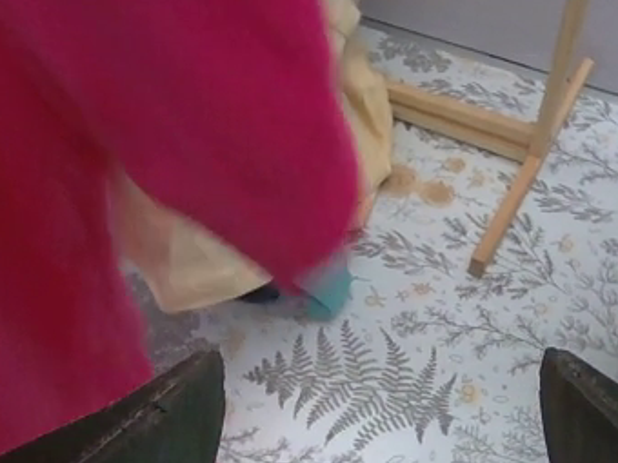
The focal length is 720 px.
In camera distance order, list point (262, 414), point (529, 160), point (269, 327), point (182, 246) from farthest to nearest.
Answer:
point (529, 160) > point (269, 327) > point (262, 414) > point (182, 246)

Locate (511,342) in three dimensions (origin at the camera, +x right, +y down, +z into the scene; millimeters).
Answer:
(156, 86, 535)

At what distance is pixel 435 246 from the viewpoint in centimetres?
59.5

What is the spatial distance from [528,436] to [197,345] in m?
0.258

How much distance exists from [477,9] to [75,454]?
27.56 inches

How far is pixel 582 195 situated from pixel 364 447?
299mm

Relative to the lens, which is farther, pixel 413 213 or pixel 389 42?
pixel 389 42

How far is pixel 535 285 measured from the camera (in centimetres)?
56.2

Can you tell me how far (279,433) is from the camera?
1.672 feet

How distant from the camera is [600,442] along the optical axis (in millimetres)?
102

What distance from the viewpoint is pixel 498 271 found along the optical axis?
574mm

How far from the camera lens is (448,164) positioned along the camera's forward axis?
648 millimetres

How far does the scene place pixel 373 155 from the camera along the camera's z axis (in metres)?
0.616

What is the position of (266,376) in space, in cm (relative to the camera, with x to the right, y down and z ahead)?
(-3.1, 10.9, 53.7)

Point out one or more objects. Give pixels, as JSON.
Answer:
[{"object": "red t-shirt", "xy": [24, 140]}]

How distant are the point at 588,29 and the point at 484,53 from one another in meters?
0.112

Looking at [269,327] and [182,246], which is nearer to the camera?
[182,246]

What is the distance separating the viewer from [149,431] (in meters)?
0.105
